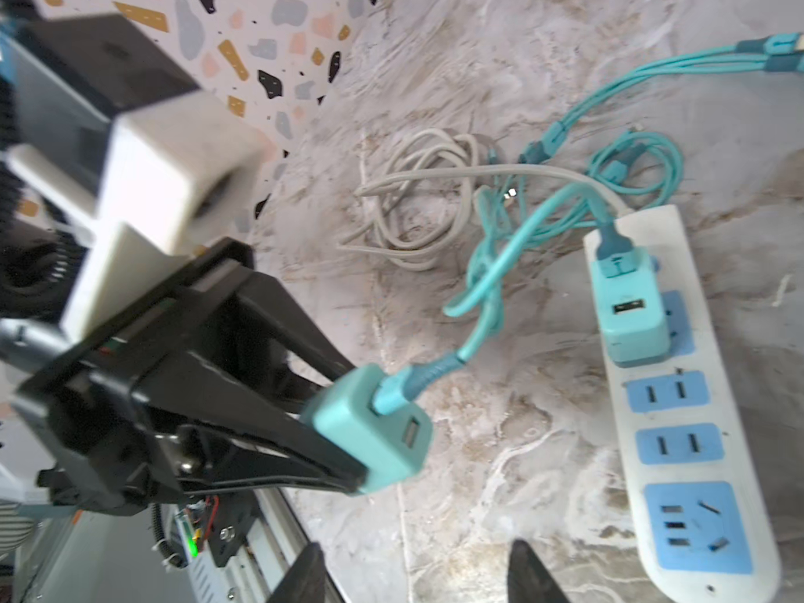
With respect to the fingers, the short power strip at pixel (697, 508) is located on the right.
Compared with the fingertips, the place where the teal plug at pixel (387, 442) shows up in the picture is higher.
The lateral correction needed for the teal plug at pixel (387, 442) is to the left.
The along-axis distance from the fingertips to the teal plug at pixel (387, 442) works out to 48 mm.
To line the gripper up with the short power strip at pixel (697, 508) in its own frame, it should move 125 mm to the right and 53 mm down.
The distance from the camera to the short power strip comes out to 174 mm.
